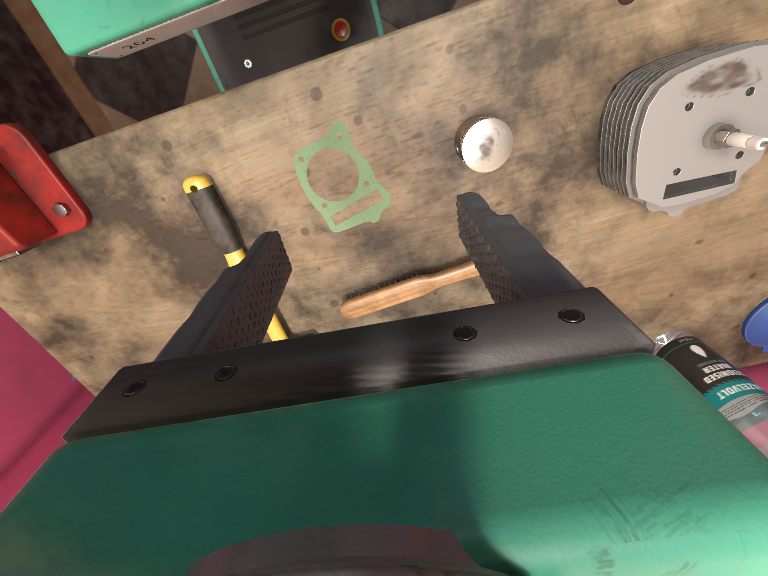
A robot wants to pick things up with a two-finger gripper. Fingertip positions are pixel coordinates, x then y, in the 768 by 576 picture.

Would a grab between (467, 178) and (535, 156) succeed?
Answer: No

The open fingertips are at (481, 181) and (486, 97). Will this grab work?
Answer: Yes

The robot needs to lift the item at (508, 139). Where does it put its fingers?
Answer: [[461, 172], [500, 109]]

